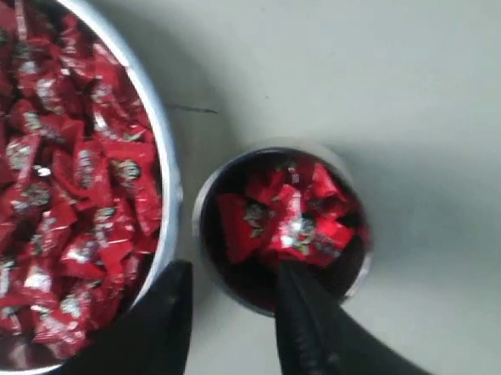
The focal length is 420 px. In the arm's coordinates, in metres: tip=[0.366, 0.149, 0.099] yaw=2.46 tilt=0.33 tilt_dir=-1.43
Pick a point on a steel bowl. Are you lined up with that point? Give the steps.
Steel bowl: at (164, 174)
Where the gripper would land: (264, 239)
Gap right in the image ≈ -0.054 m
Gap up in the image ≈ 0.022 m
Image right, in the arm's axes = (cos(yaw), sin(yaw)) = (cos(2.46), sin(2.46)) = (-0.777, 0.630)
Image up, in the arm's axes = (-sin(yaw), cos(yaw)) = (-0.630, -0.777)
Move = gap right * image right + gap up * image up = -0.054 * (-0.777, 0.630) + 0.022 * (-0.630, -0.777) = (0.028, -0.051) m
Target = tip + move = (0.366, 0.149) + (0.028, -0.051) = (0.394, 0.098) m
Length of the move = sqrt(0.028^2 + (-0.051)^2) = 0.058 m
Lined up (within 0.02 m)? 0.058 >= 0.02, so no
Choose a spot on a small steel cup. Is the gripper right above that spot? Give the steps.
Small steel cup: at (209, 192)
Where the gripper would land: (264, 239)
Gap right in the image ≈ -0.019 m
Gap up in the image ≈ 0.022 m
Image right, in the arm's axes = (cos(yaw), sin(yaw)) = (cos(2.46), sin(2.46)) = (-0.777, 0.630)
Image up, in the arm's axes = (-sin(yaw), cos(yaw)) = (-0.630, -0.777)
Move = gap right * image right + gap up * image up = -0.019 * (-0.777, 0.630) + 0.022 * (-0.630, -0.777) = (0.001, -0.029) m
Target = tip + move = (0.366, 0.149) + (0.001, -0.029) = (0.367, 0.120) m
Length of the move = sqrt(0.001^2 + (-0.029)^2) = 0.029 m
Lined up (within 0.02 m)? 0.029 >= 0.02, so no
